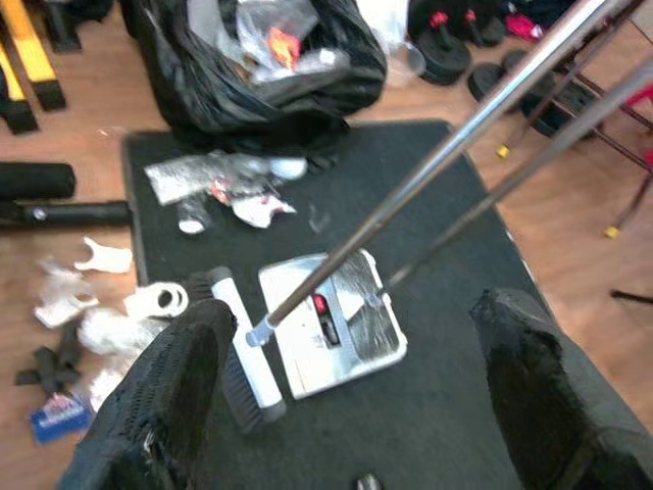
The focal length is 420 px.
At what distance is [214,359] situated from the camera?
0.262 feet

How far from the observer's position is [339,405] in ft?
2.63

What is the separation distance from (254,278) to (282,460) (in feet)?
1.14

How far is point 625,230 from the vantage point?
1.33m

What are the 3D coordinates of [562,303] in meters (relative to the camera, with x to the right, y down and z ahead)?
(0.619, 0.163, 1.110)

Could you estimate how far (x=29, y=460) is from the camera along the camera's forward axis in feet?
2.02

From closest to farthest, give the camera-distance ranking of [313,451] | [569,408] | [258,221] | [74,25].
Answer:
[569,408]
[313,451]
[258,221]
[74,25]

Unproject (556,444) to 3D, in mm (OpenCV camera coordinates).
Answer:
(38, 34, 69)

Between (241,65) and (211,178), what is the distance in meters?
0.27

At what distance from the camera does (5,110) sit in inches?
32.40

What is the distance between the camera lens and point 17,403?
0.64 m

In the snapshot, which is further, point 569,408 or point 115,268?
point 115,268

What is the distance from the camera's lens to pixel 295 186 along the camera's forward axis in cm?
98.5

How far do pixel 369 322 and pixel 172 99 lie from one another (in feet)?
1.94

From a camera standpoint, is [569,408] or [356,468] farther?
[356,468]

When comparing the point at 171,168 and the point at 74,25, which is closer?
the point at 171,168

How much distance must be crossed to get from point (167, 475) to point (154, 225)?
85.2 centimetres

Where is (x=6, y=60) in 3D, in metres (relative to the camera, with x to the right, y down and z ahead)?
(-0.694, -0.388, 0.878)

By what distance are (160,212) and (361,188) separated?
47.5 cm

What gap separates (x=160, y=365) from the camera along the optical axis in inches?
2.86

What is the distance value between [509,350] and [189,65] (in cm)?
80.2

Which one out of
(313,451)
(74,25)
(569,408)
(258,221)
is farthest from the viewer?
(74,25)

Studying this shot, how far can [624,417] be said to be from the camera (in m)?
0.06
